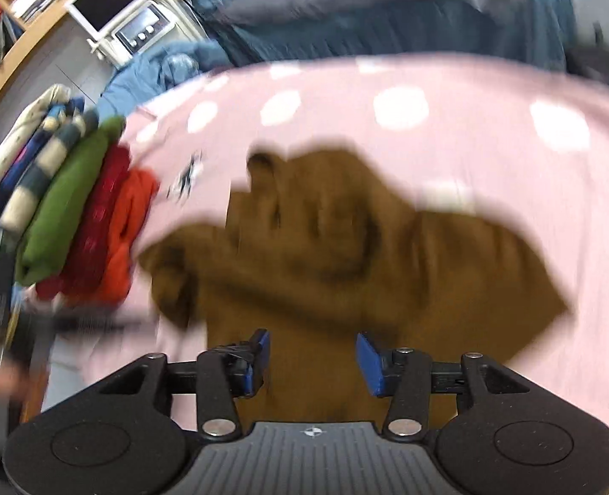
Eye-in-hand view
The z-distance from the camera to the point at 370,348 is 10.2 cm.
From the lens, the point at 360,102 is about 40.8 cm away.
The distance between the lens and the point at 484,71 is 31.5 cm.
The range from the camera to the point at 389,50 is 77.6 cm.
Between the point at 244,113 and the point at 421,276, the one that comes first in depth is the point at 421,276.
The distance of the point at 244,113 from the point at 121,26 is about 98.5 cm.
